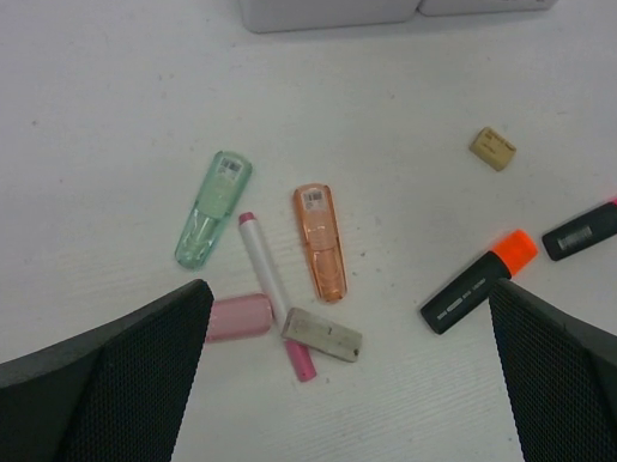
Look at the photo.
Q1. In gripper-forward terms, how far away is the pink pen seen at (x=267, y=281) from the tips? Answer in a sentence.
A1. The remaining forward travel before the fingers are even with the pink pen seen at (x=267, y=281) is 0.110 metres.

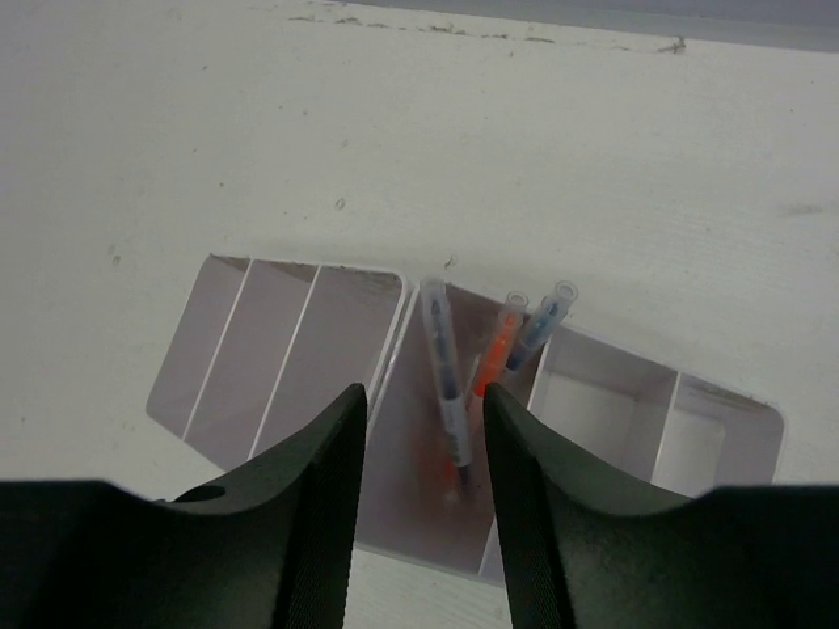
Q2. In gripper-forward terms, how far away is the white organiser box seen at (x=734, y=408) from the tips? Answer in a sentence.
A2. The remaining forward travel before the fingers are even with the white organiser box seen at (x=734, y=408) is 0.031 metres.

